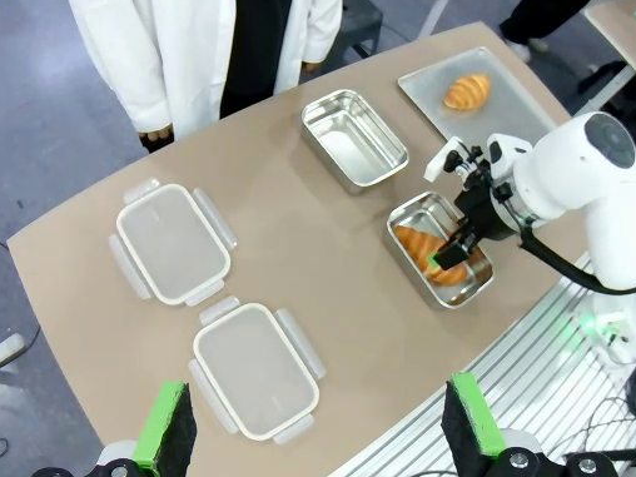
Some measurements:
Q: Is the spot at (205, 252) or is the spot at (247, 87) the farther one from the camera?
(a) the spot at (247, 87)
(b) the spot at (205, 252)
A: (a) the spot at (247, 87)
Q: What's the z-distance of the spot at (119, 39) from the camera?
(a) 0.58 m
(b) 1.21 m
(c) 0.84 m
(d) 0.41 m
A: (a) 0.58 m
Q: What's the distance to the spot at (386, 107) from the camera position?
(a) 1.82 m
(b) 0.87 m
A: (b) 0.87 m
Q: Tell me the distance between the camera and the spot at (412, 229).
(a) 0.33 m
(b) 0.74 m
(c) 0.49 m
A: (b) 0.74 m
